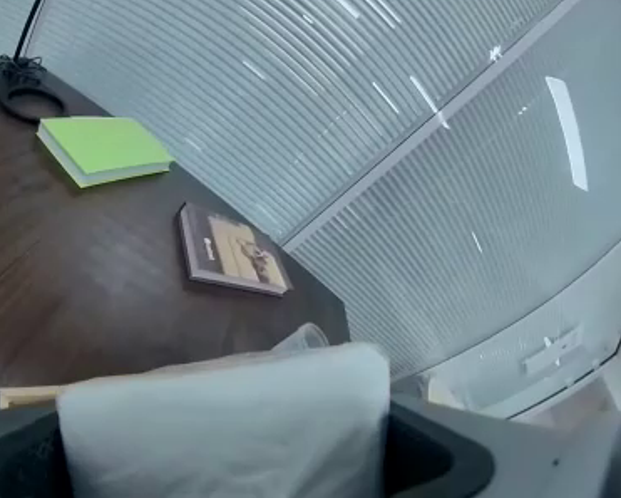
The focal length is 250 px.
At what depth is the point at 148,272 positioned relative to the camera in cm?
30.0

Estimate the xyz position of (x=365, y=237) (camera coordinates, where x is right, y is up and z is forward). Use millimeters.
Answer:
(174, 38, 824)

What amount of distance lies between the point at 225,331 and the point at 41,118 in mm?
496

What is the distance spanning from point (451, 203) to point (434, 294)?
36.8 centimetres

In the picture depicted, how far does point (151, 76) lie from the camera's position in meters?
0.501

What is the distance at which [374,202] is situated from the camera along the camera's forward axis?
76.2 cm

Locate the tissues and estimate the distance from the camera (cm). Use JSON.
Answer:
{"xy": [220, 441], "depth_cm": 6.0}

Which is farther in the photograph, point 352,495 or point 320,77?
point 320,77

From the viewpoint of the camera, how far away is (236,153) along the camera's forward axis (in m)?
0.646

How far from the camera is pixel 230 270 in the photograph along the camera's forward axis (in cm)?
40.1

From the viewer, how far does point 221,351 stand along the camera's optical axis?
32.1 centimetres

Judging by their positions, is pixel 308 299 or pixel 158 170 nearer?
pixel 158 170

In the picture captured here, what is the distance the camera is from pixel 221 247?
423mm

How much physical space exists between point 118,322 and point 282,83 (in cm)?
61.7

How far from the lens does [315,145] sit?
66.1 centimetres

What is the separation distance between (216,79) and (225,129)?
128 mm

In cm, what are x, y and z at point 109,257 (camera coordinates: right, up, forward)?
(-25.8, -0.5, 26.1)

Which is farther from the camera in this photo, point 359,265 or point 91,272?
point 359,265
